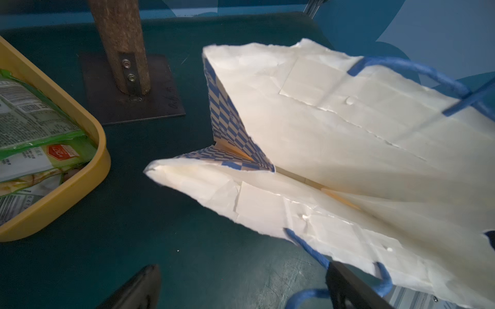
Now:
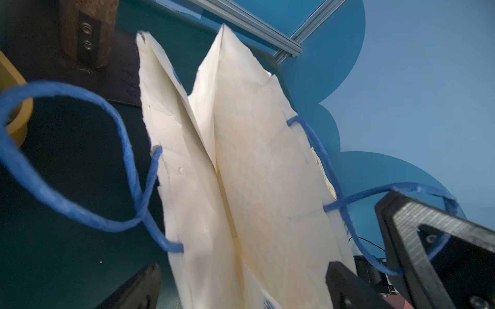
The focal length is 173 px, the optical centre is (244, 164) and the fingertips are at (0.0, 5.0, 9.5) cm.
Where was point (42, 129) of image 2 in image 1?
[119, 154]
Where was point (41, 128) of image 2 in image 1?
[118, 153]
